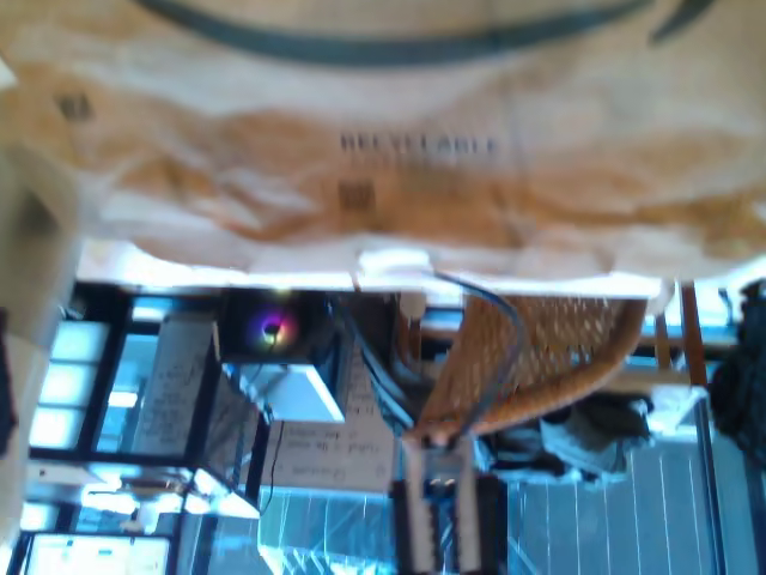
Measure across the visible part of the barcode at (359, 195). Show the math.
Actual size ≈ 2.3 cm
Edge pixels: (339, 195), (374, 195)
Size in the image = 374 - 339 = 35 px
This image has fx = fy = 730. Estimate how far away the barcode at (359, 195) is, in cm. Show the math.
Depth = focal length × actual size / size in the image = 730 × 2.3 / 35 = 48.0 cm
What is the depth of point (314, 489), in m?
2.56
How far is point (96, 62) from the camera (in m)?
0.38
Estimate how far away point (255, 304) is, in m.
1.86
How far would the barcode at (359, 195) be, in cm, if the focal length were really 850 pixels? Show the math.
Depth = focal length × actual size / size in the image = 850 × 2.3 / 35 = 55.9 cm
